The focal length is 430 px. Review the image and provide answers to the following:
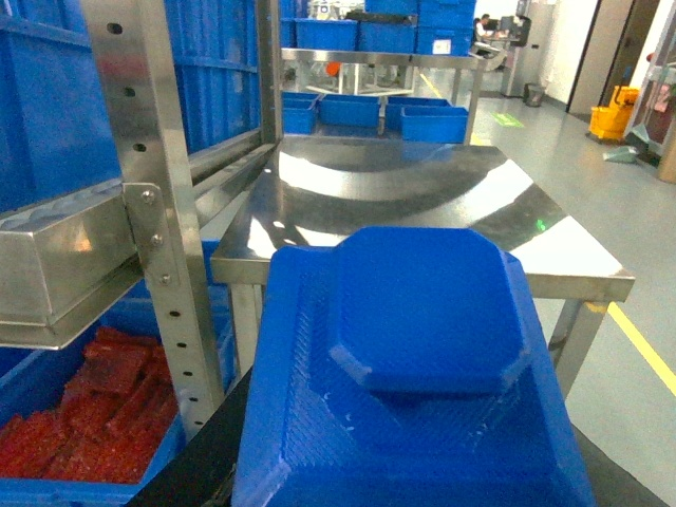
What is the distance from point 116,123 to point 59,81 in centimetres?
13.6

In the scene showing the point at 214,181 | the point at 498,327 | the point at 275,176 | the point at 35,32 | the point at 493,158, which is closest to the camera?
the point at 498,327

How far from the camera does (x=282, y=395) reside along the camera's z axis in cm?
6.2

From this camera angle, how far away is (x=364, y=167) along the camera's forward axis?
91.4 cm

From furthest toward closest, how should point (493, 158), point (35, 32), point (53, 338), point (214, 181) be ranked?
point (493, 158)
point (214, 181)
point (35, 32)
point (53, 338)

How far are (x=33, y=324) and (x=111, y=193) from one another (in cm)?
14.1

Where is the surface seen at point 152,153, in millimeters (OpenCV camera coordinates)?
(-186, -105, 405)

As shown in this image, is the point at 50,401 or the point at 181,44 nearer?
the point at 181,44

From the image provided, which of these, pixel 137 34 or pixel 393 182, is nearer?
pixel 137 34

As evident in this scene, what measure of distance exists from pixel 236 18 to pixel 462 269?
1.004 metres

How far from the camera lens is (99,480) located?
671 millimetres

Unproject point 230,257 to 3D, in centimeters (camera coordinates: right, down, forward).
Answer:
(-14.8, -0.8, 54.4)

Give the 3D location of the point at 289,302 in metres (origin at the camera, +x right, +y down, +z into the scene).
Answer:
(-0.009, 0.006, 0.069)

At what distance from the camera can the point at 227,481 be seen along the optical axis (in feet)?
0.206

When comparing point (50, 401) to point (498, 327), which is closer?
point (498, 327)

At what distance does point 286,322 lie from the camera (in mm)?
67

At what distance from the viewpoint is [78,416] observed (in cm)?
76.9

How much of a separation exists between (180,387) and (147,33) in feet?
1.382

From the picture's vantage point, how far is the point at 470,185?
2.739 ft

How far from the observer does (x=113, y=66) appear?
36.5 cm

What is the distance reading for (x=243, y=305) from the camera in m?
0.584

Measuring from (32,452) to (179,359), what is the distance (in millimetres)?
371

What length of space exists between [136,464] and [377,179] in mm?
666
